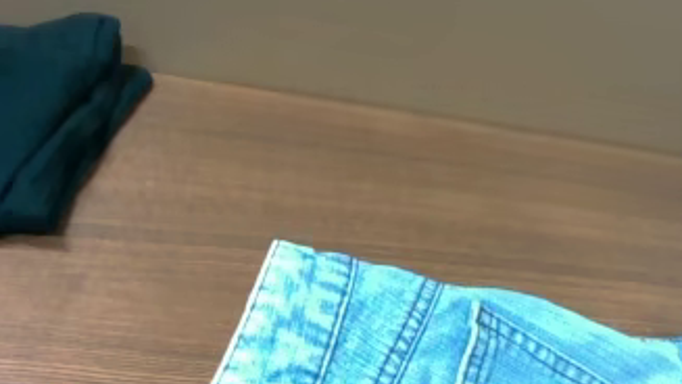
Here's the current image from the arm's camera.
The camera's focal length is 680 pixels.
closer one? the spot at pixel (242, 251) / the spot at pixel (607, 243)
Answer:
the spot at pixel (242, 251)
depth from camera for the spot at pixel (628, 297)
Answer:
approximately 43.2 cm
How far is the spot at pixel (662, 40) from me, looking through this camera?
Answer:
approximately 57.7 cm
